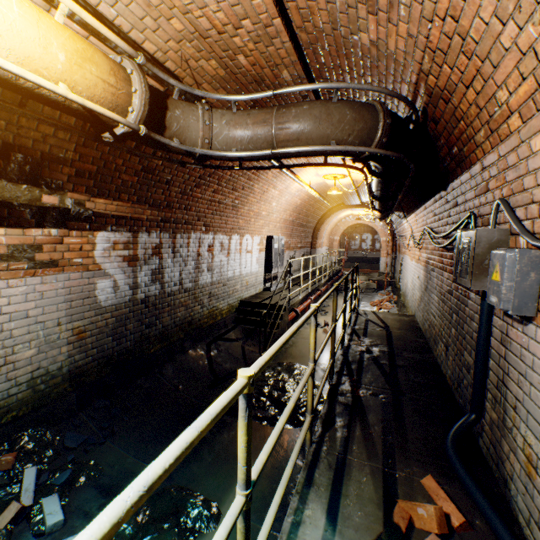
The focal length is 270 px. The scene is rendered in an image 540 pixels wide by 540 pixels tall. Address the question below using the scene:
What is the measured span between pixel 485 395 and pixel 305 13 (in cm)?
374

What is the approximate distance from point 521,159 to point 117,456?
4.71 metres

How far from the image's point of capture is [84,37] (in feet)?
7.97

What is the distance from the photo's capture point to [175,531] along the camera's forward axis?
8.17 ft

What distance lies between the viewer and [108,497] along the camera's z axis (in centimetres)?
273

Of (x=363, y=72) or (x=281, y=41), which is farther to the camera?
(x=363, y=72)

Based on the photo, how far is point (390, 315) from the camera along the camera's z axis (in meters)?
6.59

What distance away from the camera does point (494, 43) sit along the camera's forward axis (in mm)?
1506

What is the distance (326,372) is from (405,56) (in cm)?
315

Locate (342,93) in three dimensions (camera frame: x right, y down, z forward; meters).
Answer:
(0.99, -2.39, 3.64)

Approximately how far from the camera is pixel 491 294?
1.84 meters

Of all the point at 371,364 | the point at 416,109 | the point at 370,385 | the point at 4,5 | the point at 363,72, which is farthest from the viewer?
the point at 371,364

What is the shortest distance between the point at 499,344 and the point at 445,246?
1738mm

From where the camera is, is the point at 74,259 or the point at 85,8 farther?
the point at 74,259

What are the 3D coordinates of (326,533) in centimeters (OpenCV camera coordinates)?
(35, 161, 165)

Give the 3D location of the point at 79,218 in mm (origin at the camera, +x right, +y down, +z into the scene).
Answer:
(-2404, -645, 3412)

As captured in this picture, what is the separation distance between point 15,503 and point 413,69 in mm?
5163

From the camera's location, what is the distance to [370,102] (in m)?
2.44

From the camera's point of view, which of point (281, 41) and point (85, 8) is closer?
point (85, 8)

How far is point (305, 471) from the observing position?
209cm

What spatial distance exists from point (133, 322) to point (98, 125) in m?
3.27

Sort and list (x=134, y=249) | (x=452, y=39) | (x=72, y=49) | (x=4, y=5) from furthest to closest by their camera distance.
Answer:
(x=134, y=249)
(x=452, y=39)
(x=72, y=49)
(x=4, y=5)

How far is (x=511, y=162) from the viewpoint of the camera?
181 cm
